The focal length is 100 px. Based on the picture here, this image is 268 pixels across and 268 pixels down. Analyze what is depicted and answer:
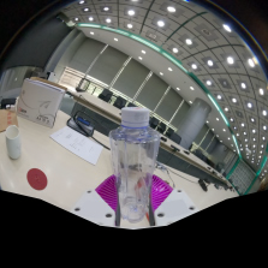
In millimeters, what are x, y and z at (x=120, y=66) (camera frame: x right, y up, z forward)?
(-647, 3295, 4348)

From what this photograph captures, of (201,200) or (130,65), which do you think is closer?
(201,200)

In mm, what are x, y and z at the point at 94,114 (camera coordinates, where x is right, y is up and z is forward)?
(-841, 408, 2096)

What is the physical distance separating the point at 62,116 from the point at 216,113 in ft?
18.725

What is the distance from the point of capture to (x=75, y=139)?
21.10 inches

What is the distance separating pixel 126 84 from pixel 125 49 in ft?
6.050

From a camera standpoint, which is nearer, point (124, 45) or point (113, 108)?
point (113, 108)

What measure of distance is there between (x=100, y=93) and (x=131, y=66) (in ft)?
6.843

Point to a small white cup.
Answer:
[13,143]

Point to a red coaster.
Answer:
(37, 179)

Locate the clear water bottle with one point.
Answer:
(132, 159)

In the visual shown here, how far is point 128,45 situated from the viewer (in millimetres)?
2919

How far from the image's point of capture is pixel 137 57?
149.34 inches

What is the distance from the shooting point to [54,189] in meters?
0.228

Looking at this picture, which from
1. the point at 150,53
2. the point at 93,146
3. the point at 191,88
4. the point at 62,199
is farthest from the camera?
the point at 191,88

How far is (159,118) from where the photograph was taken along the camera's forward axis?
237.40 inches

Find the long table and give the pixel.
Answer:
[71,162]

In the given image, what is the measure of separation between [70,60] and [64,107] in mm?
3000

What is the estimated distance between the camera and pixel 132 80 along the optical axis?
4.801 meters

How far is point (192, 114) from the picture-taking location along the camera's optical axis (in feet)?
13.818

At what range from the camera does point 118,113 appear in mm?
2079
